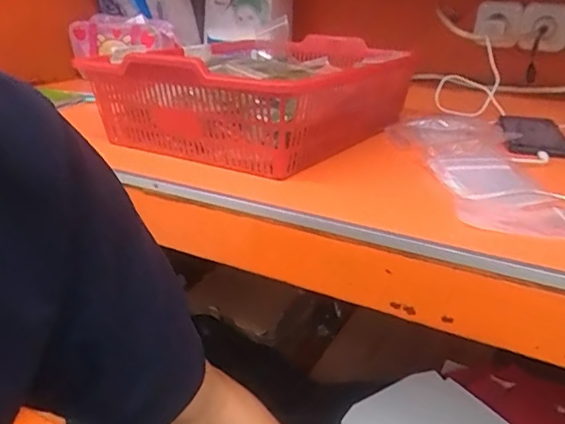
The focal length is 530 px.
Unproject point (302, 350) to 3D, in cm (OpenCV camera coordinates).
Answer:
(5.2, 36.4, 138.4)

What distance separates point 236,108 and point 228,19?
28.99 inches

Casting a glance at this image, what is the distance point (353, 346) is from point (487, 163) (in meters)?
0.481

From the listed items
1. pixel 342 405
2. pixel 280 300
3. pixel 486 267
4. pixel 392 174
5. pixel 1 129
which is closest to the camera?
pixel 1 129

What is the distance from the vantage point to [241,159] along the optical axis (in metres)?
0.553

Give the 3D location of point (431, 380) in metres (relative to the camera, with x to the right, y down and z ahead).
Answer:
(0.214, 0.241, 0.755)

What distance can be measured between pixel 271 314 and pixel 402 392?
0.638 meters

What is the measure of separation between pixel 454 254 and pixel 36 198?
0.276 meters

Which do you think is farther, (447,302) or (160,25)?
(160,25)

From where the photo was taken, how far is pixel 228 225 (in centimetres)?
49.2

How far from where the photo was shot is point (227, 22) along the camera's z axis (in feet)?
3.918

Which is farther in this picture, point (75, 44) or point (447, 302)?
point (75, 44)

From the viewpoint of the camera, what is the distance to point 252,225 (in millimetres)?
476

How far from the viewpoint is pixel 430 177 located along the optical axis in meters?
0.558

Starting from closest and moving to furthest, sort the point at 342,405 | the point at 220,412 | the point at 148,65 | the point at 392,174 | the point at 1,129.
1. the point at 1,129
2. the point at 220,412
3. the point at 148,65
4. the point at 392,174
5. the point at 342,405

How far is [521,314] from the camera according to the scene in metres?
0.379

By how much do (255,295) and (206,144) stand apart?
0.834 meters

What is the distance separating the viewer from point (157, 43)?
39.49 inches

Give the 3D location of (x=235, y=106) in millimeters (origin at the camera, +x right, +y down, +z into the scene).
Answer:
(-47, -106, 530)

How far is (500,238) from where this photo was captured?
472 mm

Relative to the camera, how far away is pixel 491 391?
78.2 centimetres

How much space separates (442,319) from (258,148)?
0.796ft

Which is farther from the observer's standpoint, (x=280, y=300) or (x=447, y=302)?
(x=280, y=300)
